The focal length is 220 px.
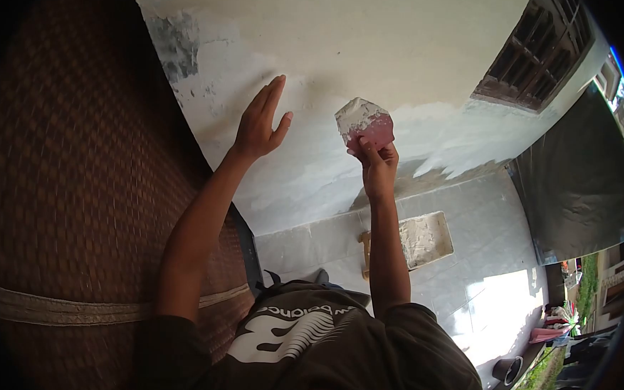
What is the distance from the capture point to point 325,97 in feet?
1.676

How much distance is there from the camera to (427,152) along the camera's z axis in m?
1.006

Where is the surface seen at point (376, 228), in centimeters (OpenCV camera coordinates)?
(12.8, 6.5, 41.5)

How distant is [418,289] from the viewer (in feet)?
4.795

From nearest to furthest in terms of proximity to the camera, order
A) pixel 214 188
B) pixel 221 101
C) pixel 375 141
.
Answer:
pixel 214 188, pixel 375 141, pixel 221 101

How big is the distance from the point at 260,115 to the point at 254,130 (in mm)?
28

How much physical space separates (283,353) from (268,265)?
1290mm

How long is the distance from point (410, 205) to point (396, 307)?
62.75 inches

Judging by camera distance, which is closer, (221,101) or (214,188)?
(214,188)

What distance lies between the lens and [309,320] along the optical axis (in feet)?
1.008

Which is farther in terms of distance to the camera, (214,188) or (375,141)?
(375,141)

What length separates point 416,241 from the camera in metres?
1.110

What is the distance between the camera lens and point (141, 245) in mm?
281

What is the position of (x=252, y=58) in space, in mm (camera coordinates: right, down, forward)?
(-112, -262, 349)

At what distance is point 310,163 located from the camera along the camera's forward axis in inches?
31.79

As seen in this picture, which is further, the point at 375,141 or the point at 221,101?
the point at 221,101

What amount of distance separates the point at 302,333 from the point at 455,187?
2.174 m

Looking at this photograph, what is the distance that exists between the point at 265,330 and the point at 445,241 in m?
1.246

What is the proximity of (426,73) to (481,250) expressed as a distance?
1994mm

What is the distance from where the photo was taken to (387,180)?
1.243 ft

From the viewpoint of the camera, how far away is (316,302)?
15.68 inches

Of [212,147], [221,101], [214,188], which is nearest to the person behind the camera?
[214,188]

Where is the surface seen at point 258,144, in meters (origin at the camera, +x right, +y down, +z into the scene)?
(-0.093, -0.089, 0.371)
